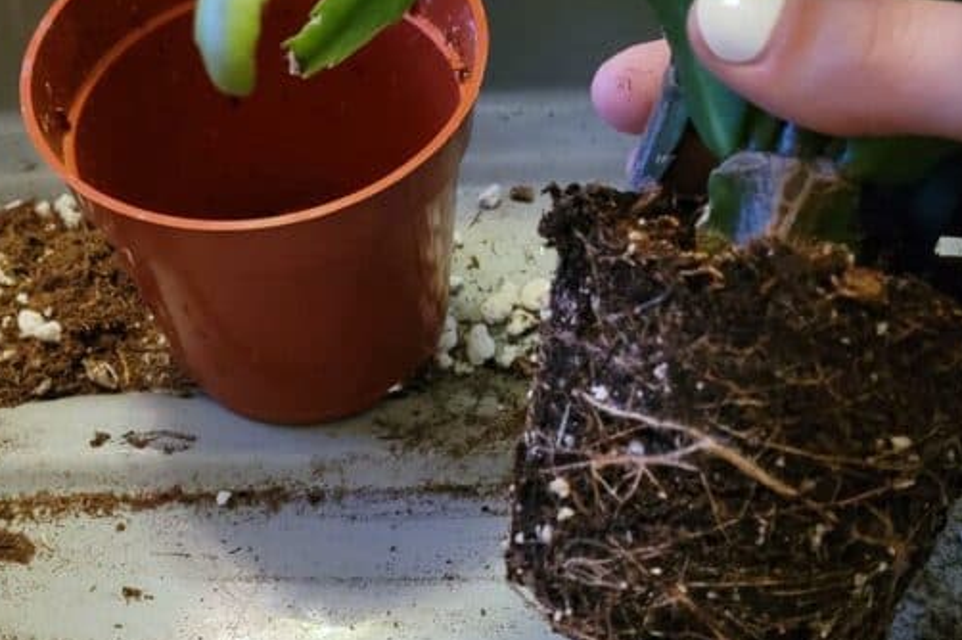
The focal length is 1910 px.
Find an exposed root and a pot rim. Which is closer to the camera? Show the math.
Exposed root: pixel (742, 445), depth: about 28.0 cm
Pot rim: pixel (271, 221), depth: about 33.0 cm
Depths: 28.0 < 33.0
Closer: exposed root
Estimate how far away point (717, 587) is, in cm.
29.5
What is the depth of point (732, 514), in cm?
28.6
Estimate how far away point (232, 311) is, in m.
0.35
